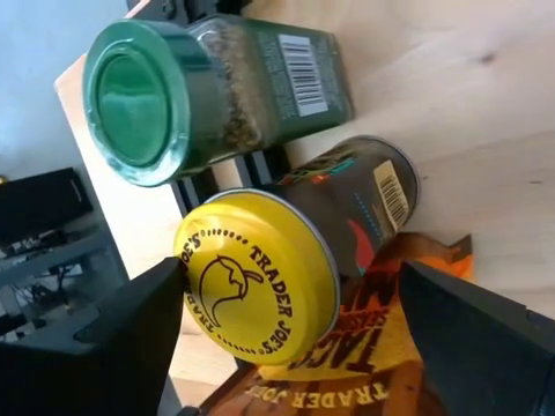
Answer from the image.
Hauling the yellow lid seen at <259, 277> over to the red-orange packet seen at <375, 335>, which side of the yellow lid seen at <259, 277> is the leading side, right or left?
=> right
When the red-orange packet seen at <375, 335> is spotted after the yellow lid seen at <259, 277> during a straight side-to-side glance across the photo, toward which side, right or left, is the glance moving?
=> right
